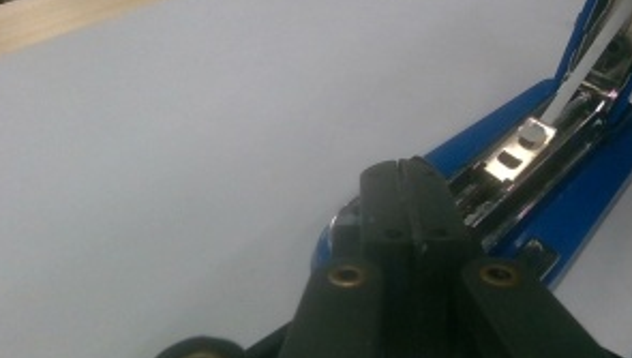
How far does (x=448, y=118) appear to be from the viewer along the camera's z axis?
7.29 inches

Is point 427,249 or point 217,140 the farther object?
point 217,140

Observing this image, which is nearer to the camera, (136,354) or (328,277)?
(328,277)

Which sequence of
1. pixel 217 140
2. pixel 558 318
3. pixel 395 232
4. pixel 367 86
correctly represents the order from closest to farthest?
pixel 558 318
pixel 395 232
pixel 217 140
pixel 367 86

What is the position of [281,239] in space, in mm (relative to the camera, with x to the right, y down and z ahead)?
(-11, 19, 149)

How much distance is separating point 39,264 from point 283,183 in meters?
0.078

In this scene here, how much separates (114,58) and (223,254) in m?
0.123

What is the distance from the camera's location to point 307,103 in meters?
0.193

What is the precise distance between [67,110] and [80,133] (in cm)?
1.7

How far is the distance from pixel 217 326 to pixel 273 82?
11.1 centimetres

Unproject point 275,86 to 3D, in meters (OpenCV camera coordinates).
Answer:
(-0.017, -0.040, 0.202)

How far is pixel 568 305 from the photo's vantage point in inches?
5.08

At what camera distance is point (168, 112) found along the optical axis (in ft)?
0.629

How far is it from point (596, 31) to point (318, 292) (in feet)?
0.360

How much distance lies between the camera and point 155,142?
0.180 m

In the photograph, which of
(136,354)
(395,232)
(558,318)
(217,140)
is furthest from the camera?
(217,140)

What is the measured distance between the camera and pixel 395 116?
0.614 ft

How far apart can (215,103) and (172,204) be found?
5.3 cm

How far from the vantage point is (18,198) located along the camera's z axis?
164mm

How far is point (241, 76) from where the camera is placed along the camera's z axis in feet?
0.681

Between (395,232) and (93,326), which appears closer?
(395,232)

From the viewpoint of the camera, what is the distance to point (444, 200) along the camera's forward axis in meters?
0.090

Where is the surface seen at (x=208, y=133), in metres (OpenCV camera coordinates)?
(-0.041, -0.017, 0.183)
